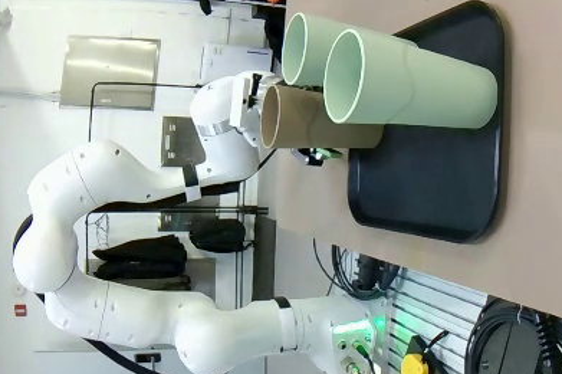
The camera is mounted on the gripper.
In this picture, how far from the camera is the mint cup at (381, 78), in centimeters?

42.4 centimeters.

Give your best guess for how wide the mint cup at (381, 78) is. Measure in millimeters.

76 millimeters.

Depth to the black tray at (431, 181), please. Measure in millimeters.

608 millimeters.

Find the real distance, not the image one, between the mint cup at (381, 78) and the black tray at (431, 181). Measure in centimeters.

20.7 centimeters.

